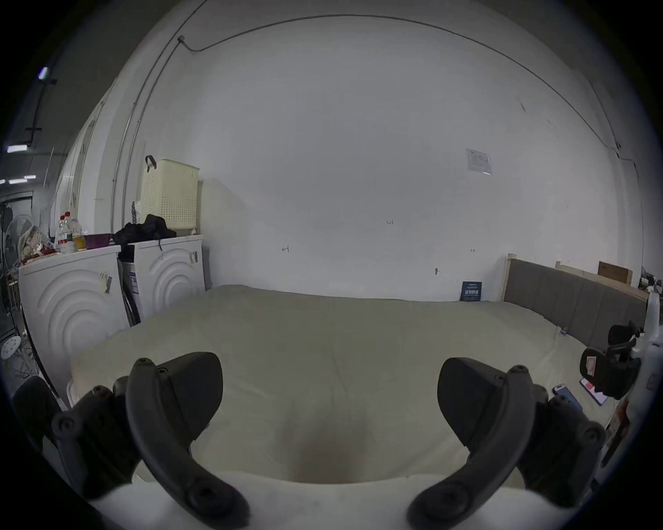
Tell me the distance from the viewpoint to point 242,274. Report lengths in cm. Don't use digits.
=> One hundred twenty-nine centimetres
What's the distance from my viewpoint to point 426,399? Report lengths in cm. Don't use digits.
=> Thirty-seven centimetres
Estimate the camera's range to point 333,263. Report lengths in cm. Don't use digits.
=> One hundred twenty-two centimetres
Which is farther away in this picture, point 244,218 or point 422,166?
=> Point 244,218
Please tell me the depth of point 342,289 as seen from the camera. Report lengths in cm. Don't use digits.
=> One hundred twenty-four centimetres
How far back from the lens is point 225,157? Report lengths in cm. Don't use digits.
=> One hundred sixteen centimetres
